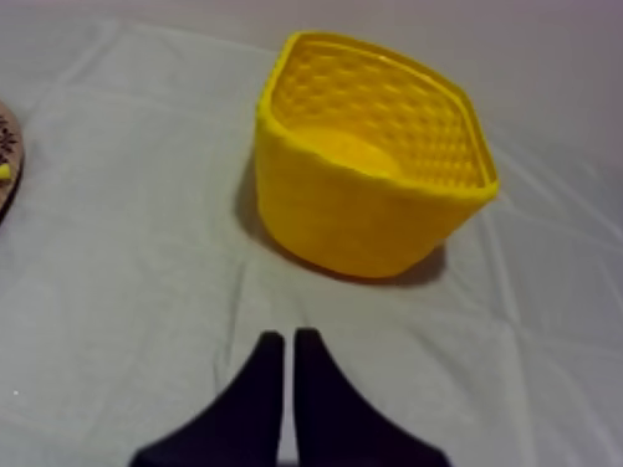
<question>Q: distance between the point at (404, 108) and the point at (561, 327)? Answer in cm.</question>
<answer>25.9 cm</answer>
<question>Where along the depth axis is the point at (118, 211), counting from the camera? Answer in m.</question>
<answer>0.344 m</answer>
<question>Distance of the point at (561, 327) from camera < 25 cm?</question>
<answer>no</answer>
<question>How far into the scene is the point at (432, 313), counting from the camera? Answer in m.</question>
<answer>0.362 m</answer>
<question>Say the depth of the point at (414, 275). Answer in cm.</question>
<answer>38.7 cm</answer>
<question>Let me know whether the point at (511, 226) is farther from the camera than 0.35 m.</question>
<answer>yes</answer>
